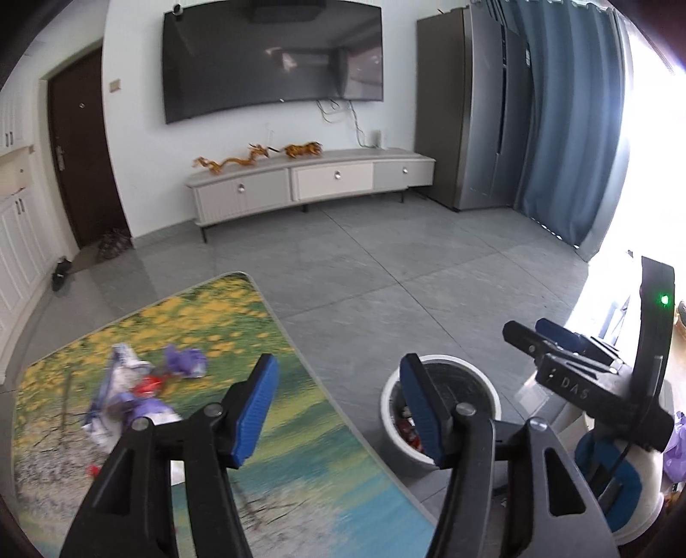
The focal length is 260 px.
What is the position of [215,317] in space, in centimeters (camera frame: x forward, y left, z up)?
(35.8, 18.3, -4.2)

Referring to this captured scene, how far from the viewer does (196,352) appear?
0.266m

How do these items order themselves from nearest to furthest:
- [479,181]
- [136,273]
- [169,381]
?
[169,381], [136,273], [479,181]

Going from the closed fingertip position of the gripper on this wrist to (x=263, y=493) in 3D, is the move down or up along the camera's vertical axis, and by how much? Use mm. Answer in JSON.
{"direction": "down", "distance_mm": 148}

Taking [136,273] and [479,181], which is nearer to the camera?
[136,273]

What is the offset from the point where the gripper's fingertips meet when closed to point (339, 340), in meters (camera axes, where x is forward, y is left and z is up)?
(0.792, 0.001, -0.145)

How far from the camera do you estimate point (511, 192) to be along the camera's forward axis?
197.0 cm

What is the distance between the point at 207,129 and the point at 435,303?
67.18 inches

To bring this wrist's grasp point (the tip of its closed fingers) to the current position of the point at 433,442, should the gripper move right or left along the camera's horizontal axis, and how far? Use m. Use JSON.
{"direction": "right", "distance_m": 0.030}

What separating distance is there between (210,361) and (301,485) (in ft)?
0.623

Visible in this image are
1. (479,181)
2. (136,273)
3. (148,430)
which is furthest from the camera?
(479,181)

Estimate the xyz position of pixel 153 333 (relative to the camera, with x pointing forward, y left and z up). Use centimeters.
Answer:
(33.0, 28.8, -6.8)

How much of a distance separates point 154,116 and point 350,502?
79.41 inches

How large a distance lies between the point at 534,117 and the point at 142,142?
122.01 inches

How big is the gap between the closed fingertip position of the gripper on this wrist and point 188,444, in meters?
0.085

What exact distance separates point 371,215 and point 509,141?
1.420 meters

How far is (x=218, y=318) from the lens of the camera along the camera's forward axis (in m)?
0.356

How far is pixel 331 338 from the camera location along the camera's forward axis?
0.926m

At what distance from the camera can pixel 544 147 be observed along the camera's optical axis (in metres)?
1.486

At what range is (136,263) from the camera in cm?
137.4

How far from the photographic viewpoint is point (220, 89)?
117.8 centimetres

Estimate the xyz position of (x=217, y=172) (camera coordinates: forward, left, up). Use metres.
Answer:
(1.421, 0.771, 0.739)

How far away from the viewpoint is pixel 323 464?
20.3cm

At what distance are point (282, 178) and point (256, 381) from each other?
162.4cm

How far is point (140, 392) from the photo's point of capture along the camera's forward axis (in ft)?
0.701

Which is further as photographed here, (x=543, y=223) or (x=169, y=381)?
(x=543, y=223)

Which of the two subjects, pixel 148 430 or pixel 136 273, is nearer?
pixel 148 430
